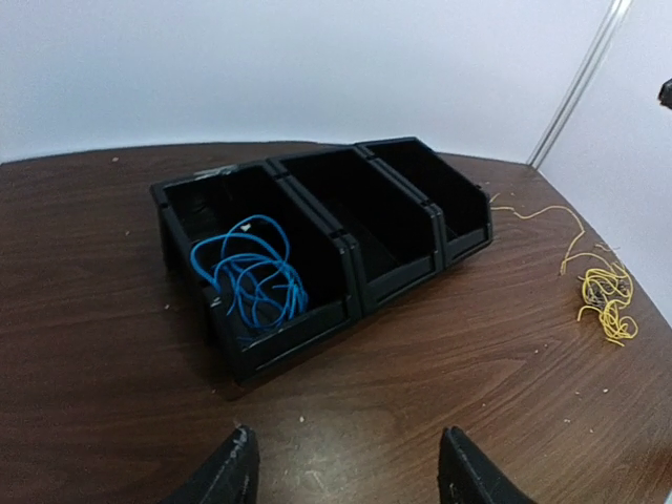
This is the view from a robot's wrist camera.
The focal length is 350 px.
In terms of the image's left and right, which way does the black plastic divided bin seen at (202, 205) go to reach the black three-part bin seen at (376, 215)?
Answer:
right
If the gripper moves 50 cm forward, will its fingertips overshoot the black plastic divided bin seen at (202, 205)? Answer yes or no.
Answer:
yes
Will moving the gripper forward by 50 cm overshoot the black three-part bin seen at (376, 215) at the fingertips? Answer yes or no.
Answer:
yes
